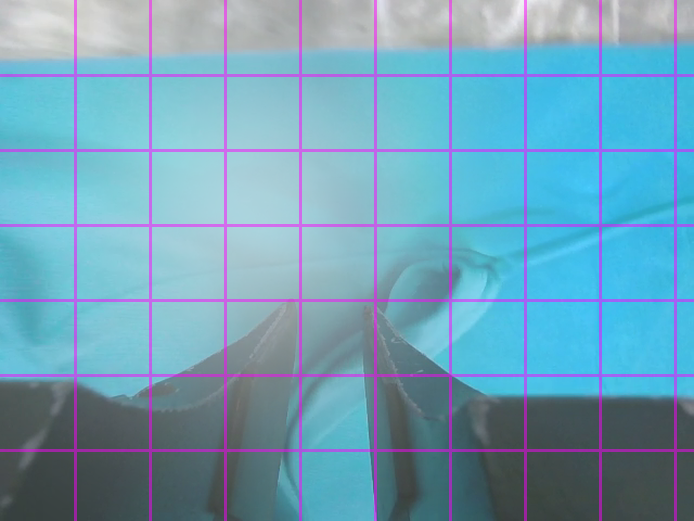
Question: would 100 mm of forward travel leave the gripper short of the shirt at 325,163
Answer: Nope

